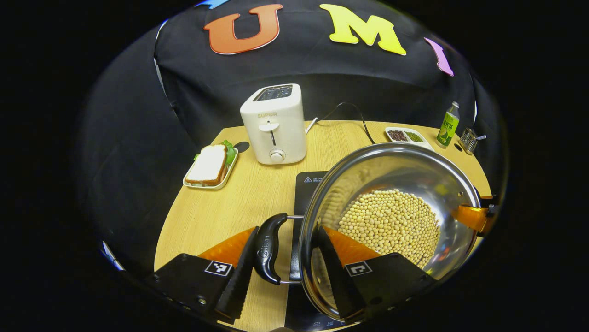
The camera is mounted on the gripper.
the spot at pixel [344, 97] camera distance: 46.7 centimetres.
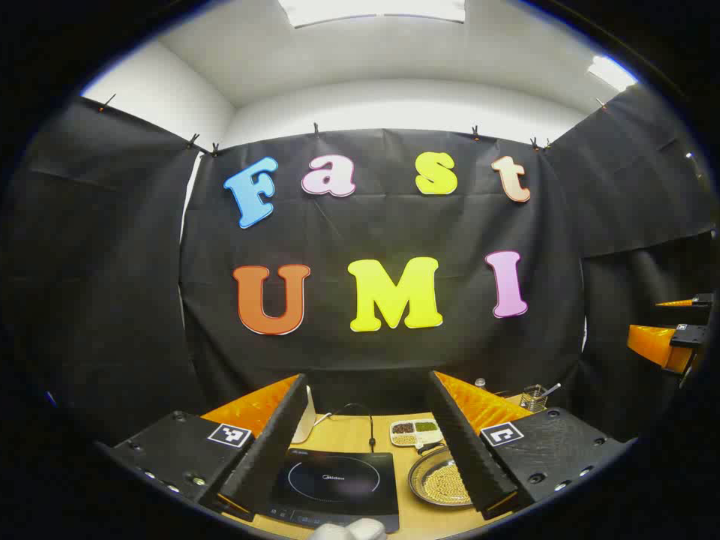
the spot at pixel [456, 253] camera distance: 85.7 centimetres.
